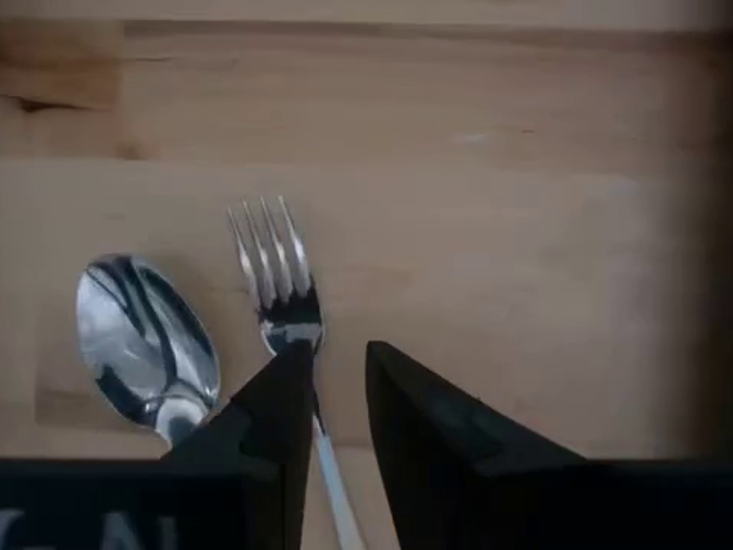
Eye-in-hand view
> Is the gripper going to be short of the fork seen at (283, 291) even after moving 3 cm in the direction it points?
Yes
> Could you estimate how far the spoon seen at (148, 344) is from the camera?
It's about 16.0 cm away.
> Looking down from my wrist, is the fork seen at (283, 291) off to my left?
Yes
